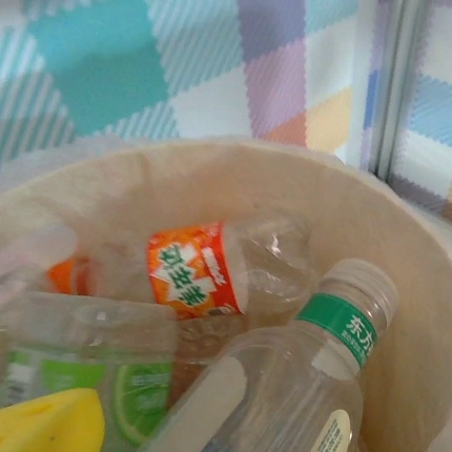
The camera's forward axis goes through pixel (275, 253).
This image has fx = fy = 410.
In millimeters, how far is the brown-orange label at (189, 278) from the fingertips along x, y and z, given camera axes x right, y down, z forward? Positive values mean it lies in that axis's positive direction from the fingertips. (-45, -23, 118)
